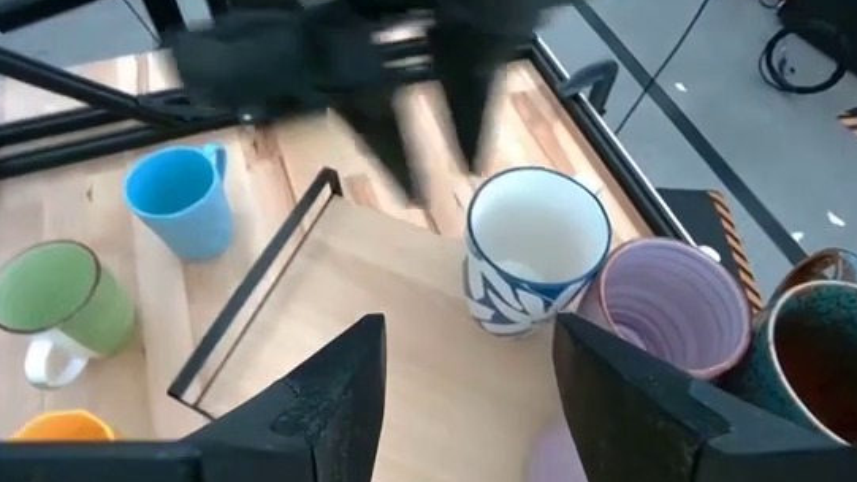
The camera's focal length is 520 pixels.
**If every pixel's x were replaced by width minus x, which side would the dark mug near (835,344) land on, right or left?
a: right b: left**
b: left

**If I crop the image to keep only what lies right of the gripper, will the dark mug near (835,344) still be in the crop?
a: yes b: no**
a: yes

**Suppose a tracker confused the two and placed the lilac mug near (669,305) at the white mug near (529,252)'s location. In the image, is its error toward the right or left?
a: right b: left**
b: left

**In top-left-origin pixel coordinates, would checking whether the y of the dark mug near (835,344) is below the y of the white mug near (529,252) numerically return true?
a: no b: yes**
a: no

